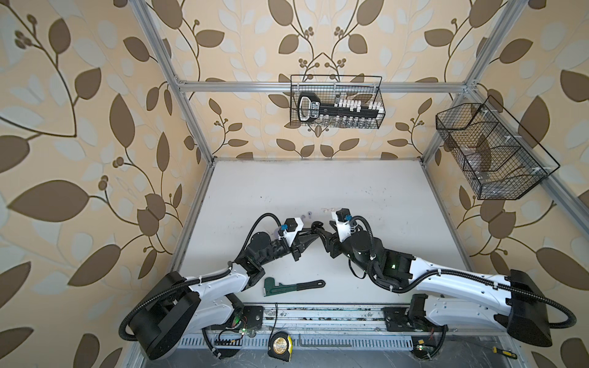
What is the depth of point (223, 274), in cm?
55.8
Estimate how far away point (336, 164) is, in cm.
121.9
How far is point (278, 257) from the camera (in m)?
0.69
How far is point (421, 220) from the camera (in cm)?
98.9
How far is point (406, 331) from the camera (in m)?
0.73
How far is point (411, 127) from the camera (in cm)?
110.6
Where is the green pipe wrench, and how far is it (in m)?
(269, 289), 0.801 m
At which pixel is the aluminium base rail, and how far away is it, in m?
(325, 327), 0.743 m
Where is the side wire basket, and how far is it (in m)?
(484, 146), 0.816 m
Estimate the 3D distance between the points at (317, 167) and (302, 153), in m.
0.11
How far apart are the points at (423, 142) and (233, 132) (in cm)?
97.1
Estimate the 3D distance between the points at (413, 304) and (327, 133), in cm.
79.0
